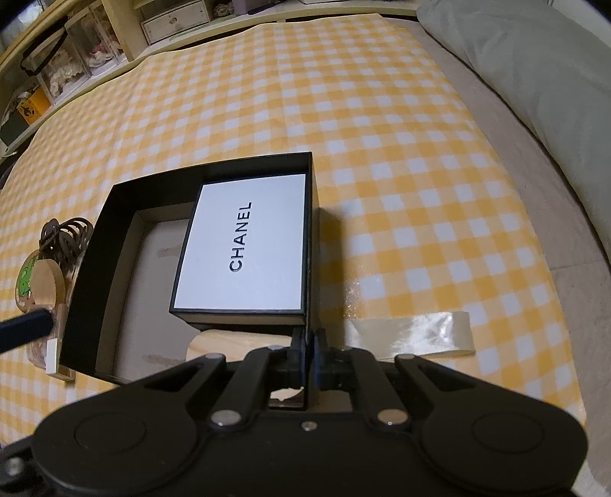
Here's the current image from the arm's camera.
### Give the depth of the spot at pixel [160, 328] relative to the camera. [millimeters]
221 millimeters.

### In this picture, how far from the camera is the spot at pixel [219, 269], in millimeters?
183 millimeters.

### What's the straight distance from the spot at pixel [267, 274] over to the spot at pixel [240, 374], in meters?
0.107 meters.

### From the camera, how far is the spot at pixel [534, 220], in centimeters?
23.0 centimeters.

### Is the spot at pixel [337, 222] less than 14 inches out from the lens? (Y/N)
Y.

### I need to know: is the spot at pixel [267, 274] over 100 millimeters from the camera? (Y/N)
Y.

